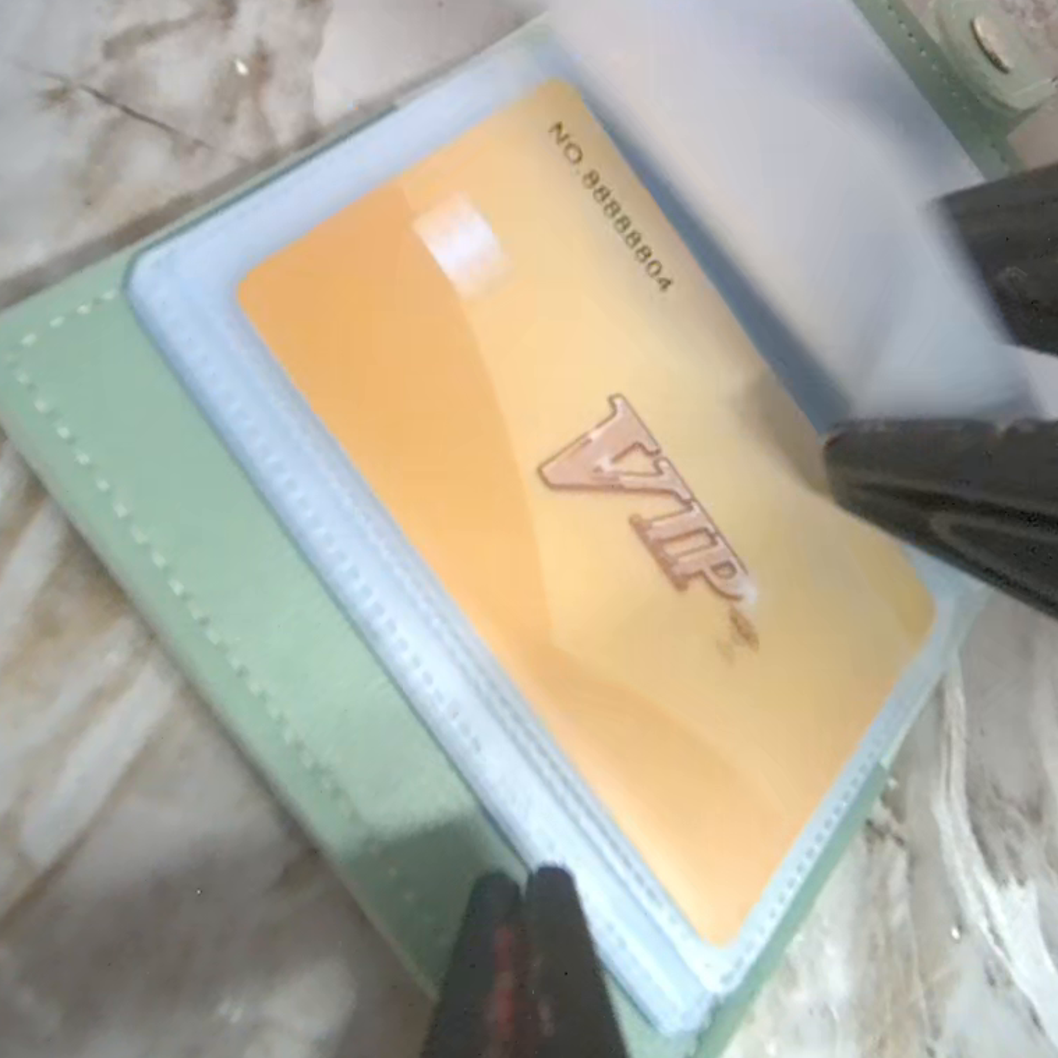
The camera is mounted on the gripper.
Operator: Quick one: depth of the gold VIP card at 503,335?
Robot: 111 millimetres
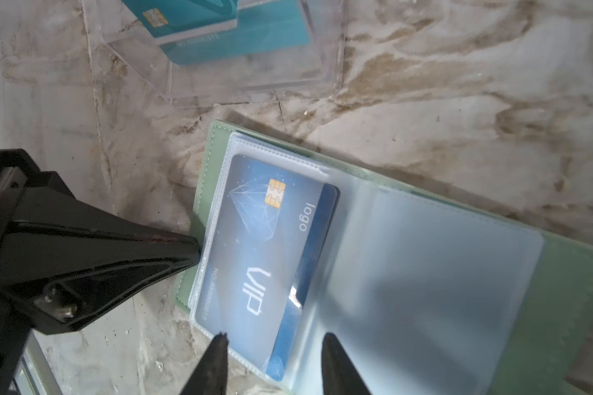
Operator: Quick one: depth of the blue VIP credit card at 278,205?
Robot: 126 millimetres
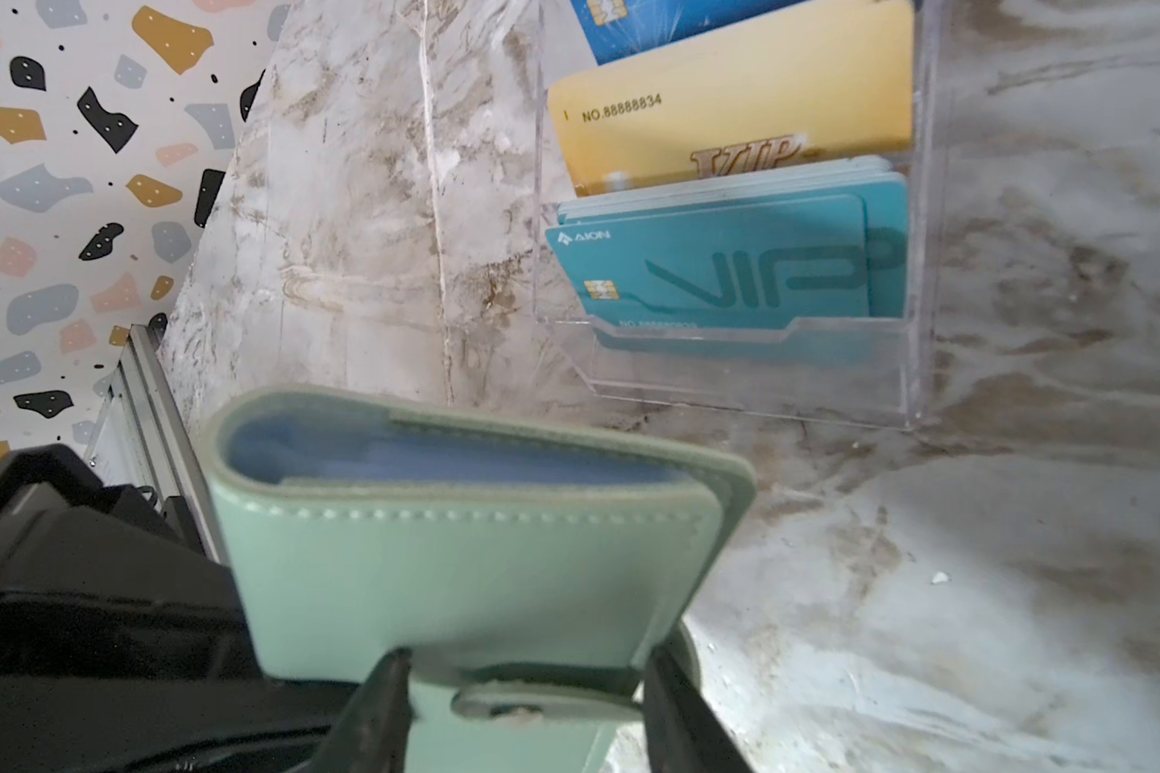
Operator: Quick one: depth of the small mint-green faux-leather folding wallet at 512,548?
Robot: 75 millimetres
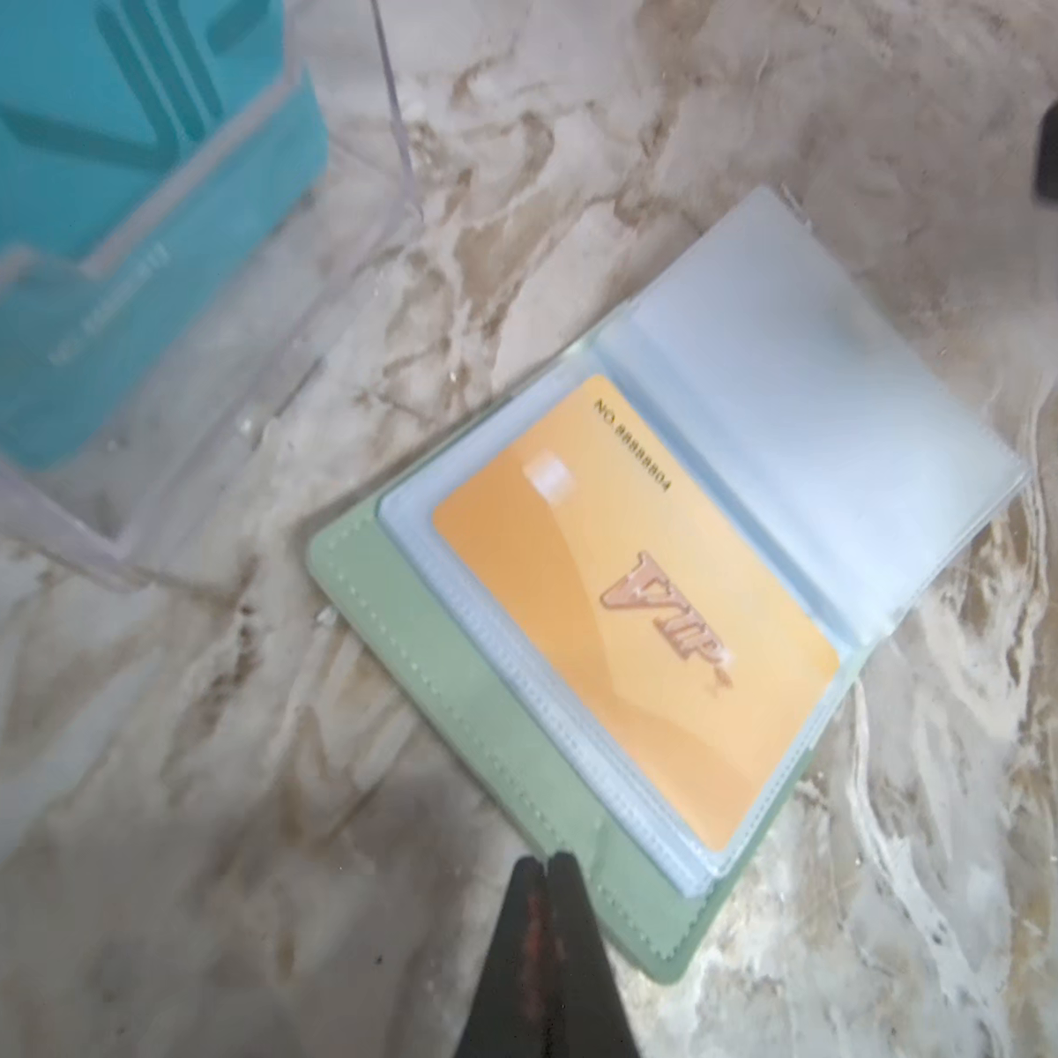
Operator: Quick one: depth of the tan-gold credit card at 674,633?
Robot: 128 millimetres
